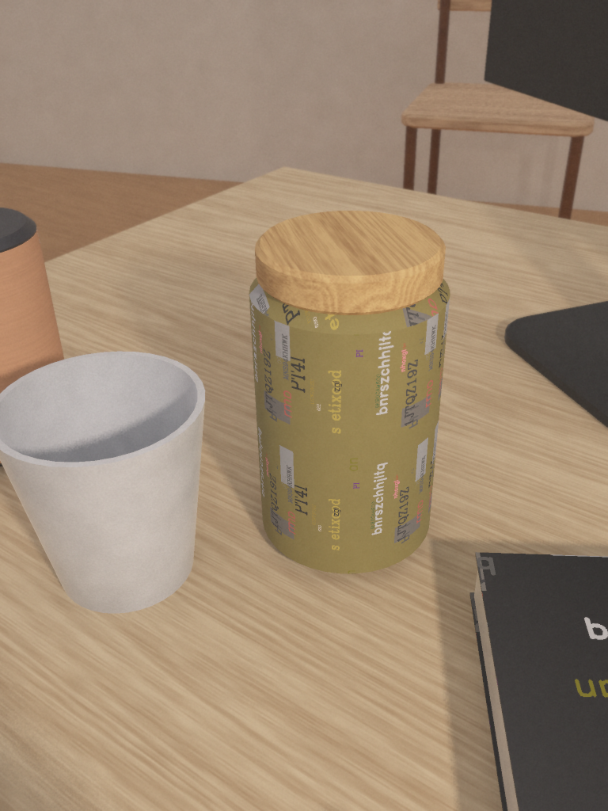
Query: Distance, the jar at (347, 385) to the cup at (118, 503) (centimetres)?
Result: 9.5 centimeters
Query: Distance, the point at (548, 550) to the point at (481, 109) (centimetres)?
Result: 173.2 centimeters
Query: Distance, the point at (514, 666) to the point at (525, 348) (centimetres)?
Result: 26.7 centimeters
Query: Distance, the point at (385, 439) to the point at (426, 270) (centimetres)?
Result: 6.7 centimeters
